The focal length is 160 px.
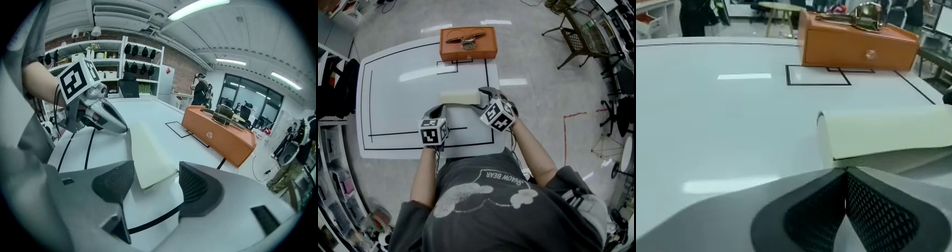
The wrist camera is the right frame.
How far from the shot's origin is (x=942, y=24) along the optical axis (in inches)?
53.04

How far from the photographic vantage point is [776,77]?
0.240 metres

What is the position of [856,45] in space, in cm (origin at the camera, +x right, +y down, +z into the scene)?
(10.3, -13.9, 24.3)

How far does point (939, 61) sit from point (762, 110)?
5.007 feet

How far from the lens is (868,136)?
120 mm

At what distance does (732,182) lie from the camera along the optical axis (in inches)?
5.10

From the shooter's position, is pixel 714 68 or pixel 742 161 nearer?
pixel 742 161

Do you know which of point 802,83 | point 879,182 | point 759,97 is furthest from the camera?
point 802,83

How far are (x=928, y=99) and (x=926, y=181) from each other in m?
0.169

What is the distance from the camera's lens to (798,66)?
269 millimetres

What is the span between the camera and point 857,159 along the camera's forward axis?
0.119 metres

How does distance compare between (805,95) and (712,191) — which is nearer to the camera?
(712,191)

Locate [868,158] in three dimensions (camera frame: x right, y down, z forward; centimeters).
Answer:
(5.6, 2.8, 12.1)

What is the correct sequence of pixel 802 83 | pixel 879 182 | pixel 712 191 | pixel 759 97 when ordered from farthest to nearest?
1. pixel 802 83
2. pixel 759 97
3. pixel 712 191
4. pixel 879 182

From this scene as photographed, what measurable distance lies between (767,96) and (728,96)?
0.156 ft

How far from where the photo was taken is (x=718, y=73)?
0.789 feet

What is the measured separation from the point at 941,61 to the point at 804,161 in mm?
1524

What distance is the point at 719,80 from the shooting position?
0.749 feet

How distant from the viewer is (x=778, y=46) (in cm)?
33.5

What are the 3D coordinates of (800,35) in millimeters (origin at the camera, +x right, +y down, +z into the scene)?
(6, -173, 287)

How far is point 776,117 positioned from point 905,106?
0.586ft

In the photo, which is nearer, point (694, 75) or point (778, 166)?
point (778, 166)

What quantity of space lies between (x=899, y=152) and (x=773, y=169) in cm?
10.2
